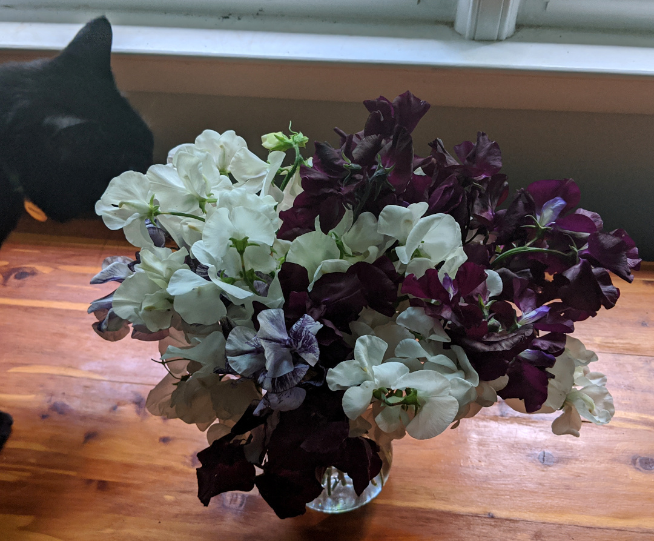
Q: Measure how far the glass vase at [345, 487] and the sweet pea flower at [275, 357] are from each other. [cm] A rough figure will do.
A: Around 22 cm, point to point.
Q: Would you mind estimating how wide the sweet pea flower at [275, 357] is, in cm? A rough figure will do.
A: I'd say 5 cm.
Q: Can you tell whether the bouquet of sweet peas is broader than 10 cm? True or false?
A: True.
